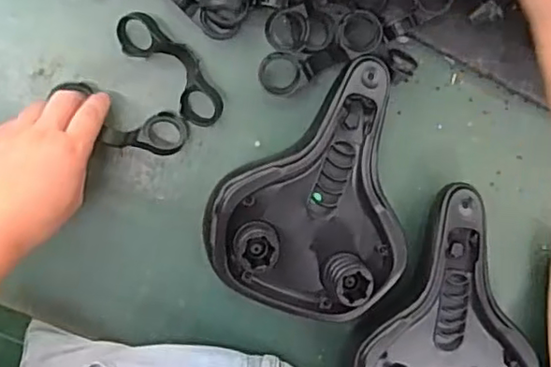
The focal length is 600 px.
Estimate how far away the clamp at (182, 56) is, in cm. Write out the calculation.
Edges: (124, 16), (218, 120)
Physical size ≈ 13.4 cm
Size in the image = √((218 - 124)² + (120 - 16)²) = 140 px
Depth = focal length · physical size / size in the image = 600 · 13.4 / 140 = 57.4 cm
